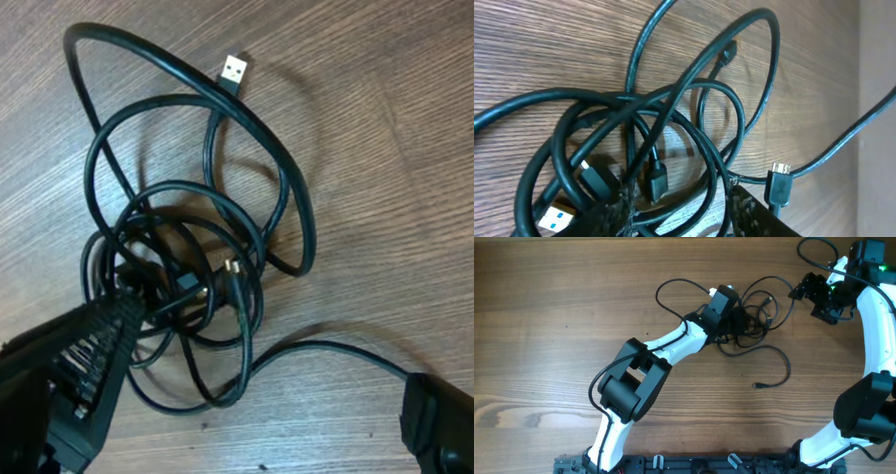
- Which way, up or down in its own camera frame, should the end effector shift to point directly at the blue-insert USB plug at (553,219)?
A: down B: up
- A
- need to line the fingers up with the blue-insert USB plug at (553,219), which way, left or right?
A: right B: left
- B
